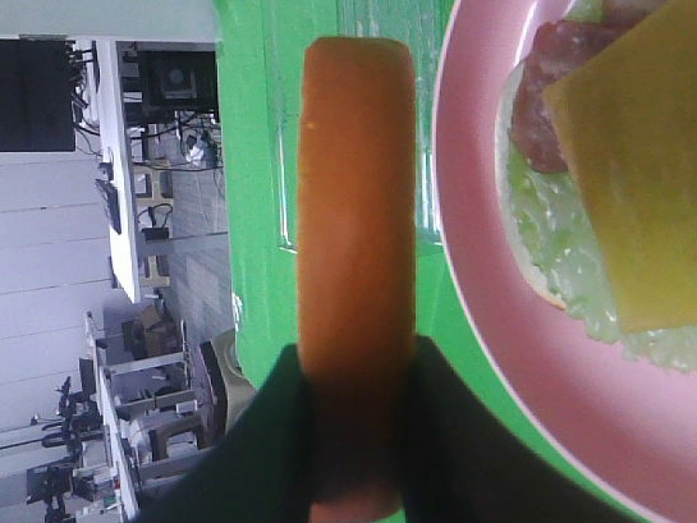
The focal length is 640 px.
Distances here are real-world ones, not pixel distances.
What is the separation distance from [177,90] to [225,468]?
7.713 feet

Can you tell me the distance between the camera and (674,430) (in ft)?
0.664

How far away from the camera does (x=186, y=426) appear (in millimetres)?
2735

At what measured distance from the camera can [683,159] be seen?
0.161m

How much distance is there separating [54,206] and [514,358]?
12.902 feet

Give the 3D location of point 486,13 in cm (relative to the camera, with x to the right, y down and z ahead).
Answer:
(5.2, -9.4, 23.8)

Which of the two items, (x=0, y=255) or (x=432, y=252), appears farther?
(x=0, y=255)

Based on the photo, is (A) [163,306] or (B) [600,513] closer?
(B) [600,513]

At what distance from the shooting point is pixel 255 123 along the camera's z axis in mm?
575

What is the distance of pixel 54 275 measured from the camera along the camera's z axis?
381.3cm

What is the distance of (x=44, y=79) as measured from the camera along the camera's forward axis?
2.077 m

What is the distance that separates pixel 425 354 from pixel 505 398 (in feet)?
0.657

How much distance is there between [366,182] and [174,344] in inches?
159.93

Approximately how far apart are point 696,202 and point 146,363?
3.759 m

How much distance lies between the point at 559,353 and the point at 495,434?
0.163 meters

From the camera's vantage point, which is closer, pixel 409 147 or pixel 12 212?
pixel 409 147

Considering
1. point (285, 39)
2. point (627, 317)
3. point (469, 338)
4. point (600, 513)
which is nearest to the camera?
point (600, 513)

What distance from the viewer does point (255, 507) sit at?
0.070m

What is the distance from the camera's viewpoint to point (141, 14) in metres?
0.629

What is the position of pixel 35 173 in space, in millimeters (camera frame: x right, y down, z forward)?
(-1792, -507, 3660)

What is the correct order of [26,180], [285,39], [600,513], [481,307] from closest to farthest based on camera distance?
1. [600,513]
2. [481,307]
3. [285,39]
4. [26,180]

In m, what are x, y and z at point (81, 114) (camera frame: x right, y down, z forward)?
(-0.992, -0.547, 2.358)

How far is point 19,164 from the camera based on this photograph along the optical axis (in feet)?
11.882
